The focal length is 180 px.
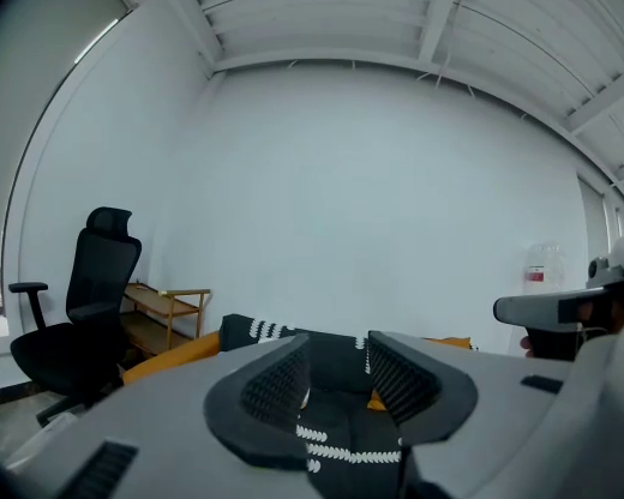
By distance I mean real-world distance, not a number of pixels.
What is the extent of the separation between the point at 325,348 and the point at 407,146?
4.338 feet

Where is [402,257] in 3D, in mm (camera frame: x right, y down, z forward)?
(504, 48, 945)

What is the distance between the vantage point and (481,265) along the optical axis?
84.6 centimetres

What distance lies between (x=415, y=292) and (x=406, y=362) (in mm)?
1015

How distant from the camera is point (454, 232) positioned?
900 millimetres

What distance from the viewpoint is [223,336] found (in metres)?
0.956

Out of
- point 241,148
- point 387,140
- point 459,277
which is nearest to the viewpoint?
point 459,277

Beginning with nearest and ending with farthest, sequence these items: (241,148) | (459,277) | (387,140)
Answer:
(459,277)
(387,140)
(241,148)

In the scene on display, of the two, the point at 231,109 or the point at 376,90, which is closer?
the point at 376,90

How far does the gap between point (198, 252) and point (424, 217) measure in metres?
1.446

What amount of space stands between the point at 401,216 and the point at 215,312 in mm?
1285

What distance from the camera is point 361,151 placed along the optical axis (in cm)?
104.6

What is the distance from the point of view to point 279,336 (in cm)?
94.7

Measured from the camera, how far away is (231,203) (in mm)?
1149

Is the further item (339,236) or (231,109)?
(231,109)

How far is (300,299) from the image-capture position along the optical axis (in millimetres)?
1016

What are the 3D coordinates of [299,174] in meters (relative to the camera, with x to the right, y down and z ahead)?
(-0.085, -0.469, 1.095)

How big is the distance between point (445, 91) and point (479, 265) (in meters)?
1.440

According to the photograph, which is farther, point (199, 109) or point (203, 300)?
point (199, 109)

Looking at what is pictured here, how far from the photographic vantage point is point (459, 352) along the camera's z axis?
6.3 centimetres

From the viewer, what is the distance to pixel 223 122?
1.260 m

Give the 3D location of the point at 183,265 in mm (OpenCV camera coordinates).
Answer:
(-896, 118, 1157)

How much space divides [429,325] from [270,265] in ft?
3.209
